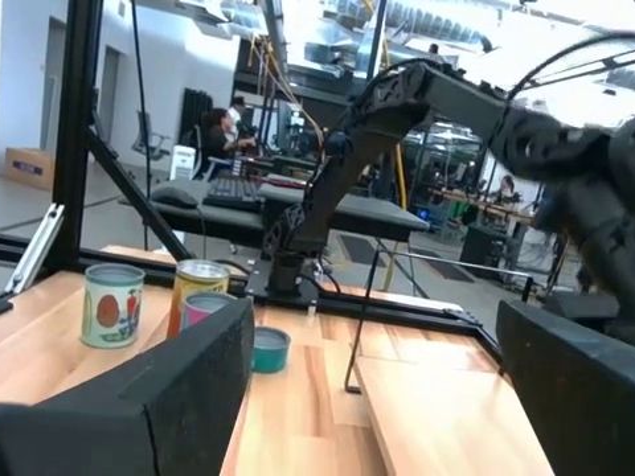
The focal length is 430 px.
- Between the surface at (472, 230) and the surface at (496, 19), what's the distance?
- 2.21 metres.
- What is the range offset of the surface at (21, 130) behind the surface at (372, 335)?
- 3.91 metres.
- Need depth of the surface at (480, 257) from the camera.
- 4.69 metres.
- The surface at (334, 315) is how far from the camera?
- 0.76 metres.
